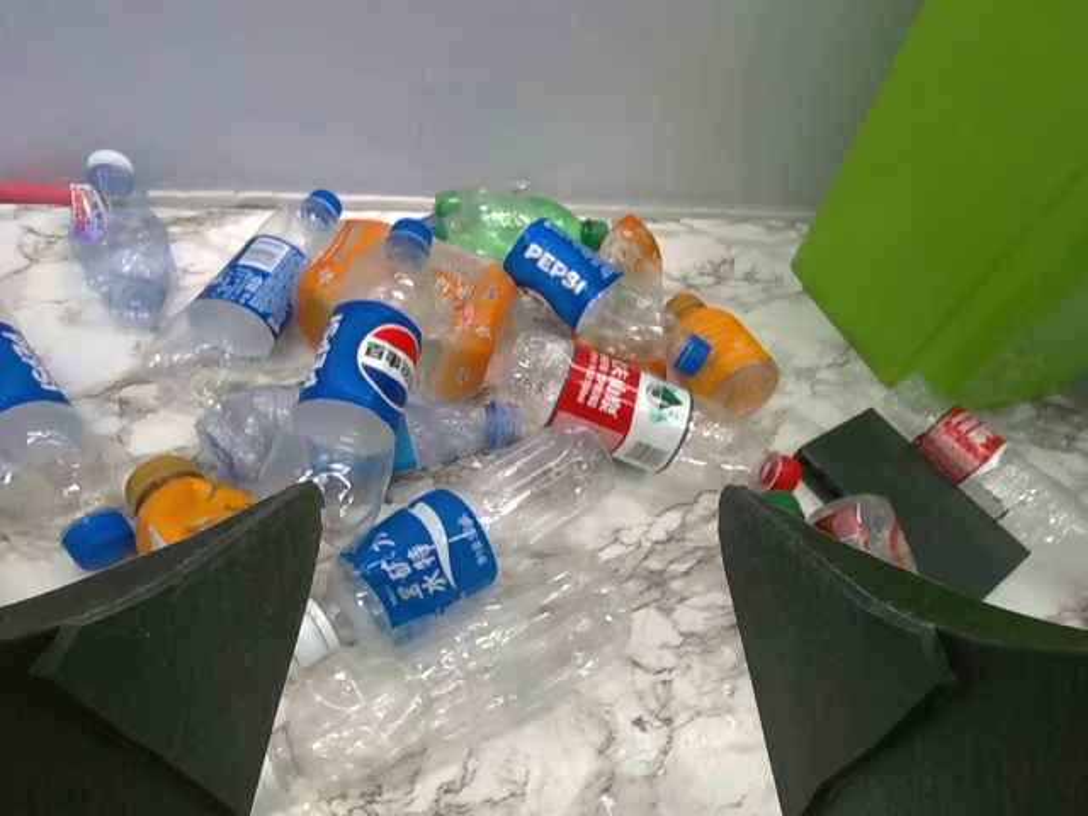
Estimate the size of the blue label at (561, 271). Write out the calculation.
True size ≈ 7.5 cm
Edge pixels: (519, 237), (594, 298)
Size in pixels = √((594 - 519)² + (298 - 237)²) = 97 px
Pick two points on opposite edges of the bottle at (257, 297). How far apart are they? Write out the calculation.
True size ≈ 5.7 cm
Edge pixels: (226, 267), (285, 324)
Size in pixels = √((285 - 226)² + (324 - 267)²) = 82 px
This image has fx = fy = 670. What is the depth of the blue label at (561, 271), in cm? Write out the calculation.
Distance = focal length · true size / size in pixels = 670 · 7.5 / 97 = 51.8 cm
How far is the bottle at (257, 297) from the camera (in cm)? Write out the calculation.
Distance = focal length · true size / size in pixels = 670 · 5.7 / 82 = 46.6 cm
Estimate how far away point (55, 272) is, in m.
0.502
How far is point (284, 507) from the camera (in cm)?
13.0
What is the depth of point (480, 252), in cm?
52.3
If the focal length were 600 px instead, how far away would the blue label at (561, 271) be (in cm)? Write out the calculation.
Distance = focal length · true size / size in pixels = 600 · 7.5 / 97 = 46.4 cm
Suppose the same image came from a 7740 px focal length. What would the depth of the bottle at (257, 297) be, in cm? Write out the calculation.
Distance = focal length · true size / size in pixels = 7740 · 5.7 / 82 = 538.0 cm
